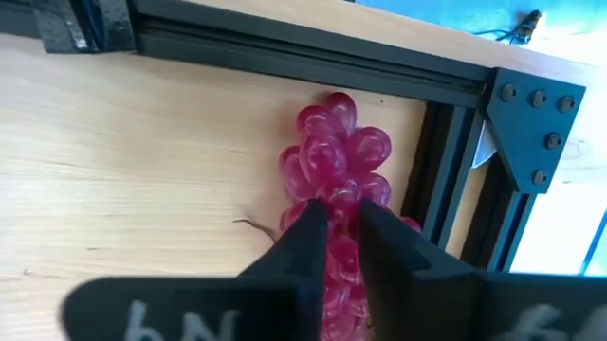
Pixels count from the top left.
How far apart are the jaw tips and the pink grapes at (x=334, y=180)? 1.6 centimeters.
